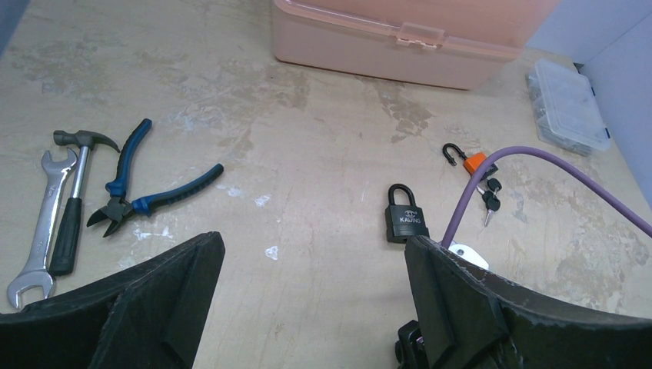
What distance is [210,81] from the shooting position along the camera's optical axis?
0.48 m

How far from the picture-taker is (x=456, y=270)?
9.8 cm

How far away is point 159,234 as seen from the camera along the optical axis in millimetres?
371

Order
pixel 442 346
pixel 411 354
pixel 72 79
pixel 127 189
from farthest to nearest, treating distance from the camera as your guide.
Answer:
pixel 72 79 → pixel 127 189 → pixel 411 354 → pixel 442 346

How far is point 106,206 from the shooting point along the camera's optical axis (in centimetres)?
35.1

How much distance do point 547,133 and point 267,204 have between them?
570mm

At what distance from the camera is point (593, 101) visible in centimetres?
69.8

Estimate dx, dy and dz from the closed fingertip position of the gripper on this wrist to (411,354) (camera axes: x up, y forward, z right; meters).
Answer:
(-0.125, 0.147, 0.080)

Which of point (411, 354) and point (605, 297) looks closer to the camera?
point (411, 354)

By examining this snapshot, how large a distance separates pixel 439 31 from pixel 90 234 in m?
0.52

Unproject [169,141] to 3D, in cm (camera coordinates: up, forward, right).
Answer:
(5.8, 42.2, -20.8)

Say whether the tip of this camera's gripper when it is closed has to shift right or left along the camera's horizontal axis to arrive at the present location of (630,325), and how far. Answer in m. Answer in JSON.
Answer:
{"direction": "right", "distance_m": 0.045}

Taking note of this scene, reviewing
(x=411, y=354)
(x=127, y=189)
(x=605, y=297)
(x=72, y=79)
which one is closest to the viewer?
(x=411, y=354)

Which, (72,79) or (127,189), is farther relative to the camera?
(72,79)

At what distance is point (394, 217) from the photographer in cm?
44.5

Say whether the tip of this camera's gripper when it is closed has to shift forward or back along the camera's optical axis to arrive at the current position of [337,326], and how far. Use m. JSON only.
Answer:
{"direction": "forward", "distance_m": 0.237}

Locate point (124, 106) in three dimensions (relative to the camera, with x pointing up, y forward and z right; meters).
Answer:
(0.105, 0.425, -0.268)

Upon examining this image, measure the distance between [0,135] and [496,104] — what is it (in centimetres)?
77.4

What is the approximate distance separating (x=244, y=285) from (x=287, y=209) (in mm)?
108

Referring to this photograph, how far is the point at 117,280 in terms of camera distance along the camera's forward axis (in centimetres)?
8.8

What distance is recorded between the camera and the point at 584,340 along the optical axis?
4.7 centimetres

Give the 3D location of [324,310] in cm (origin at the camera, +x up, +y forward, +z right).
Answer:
(-14.5, 38.8, -0.8)

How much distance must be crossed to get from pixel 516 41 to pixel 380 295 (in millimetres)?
461

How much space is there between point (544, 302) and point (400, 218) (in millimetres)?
371

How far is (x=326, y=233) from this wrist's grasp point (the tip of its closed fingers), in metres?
0.29

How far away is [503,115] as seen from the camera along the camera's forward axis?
0.66m

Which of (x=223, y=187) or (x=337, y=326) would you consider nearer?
(x=337, y=326)
